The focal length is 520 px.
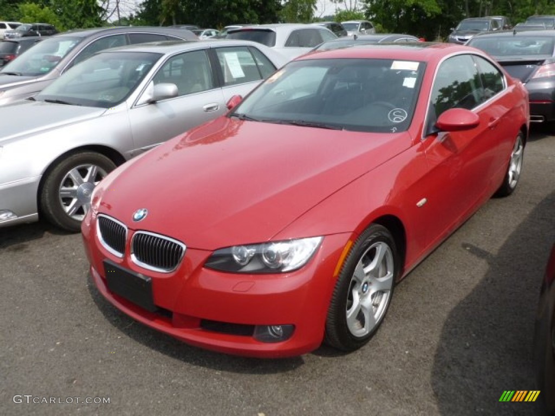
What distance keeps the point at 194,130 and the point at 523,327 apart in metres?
2.63

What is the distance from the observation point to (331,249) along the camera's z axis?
246 centimetres

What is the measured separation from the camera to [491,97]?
4.39m

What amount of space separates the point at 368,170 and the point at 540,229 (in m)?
2.32

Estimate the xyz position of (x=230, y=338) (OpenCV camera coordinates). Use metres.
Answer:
(-0.23, 0.63, 2.49)

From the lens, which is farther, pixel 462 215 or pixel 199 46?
pixel 199 46

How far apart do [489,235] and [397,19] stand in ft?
105

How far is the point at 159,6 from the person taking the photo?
3578 cm

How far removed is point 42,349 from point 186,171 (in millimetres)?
1315

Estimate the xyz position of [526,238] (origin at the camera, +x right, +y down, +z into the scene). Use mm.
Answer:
(2025, 249, 4207)

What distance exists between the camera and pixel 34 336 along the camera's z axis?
3.09 m

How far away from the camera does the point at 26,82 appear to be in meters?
7.23

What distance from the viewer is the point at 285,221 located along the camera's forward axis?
2480 mm

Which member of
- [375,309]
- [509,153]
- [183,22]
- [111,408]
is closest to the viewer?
[111,408]

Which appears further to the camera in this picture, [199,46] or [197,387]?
[199,46]

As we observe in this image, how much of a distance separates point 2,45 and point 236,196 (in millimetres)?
13392

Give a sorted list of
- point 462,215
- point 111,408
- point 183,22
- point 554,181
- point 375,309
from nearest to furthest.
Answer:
point 111,408, point 375,309, point 462,215, point 554,181, point 183,22

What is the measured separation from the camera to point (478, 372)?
264 cm

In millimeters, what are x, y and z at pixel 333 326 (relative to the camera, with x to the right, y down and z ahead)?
(278, 593, 2592)

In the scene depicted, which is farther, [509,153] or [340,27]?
[340,27]

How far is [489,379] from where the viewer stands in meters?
2.58

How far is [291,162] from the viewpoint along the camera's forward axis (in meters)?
3.00

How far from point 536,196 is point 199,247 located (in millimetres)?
4019
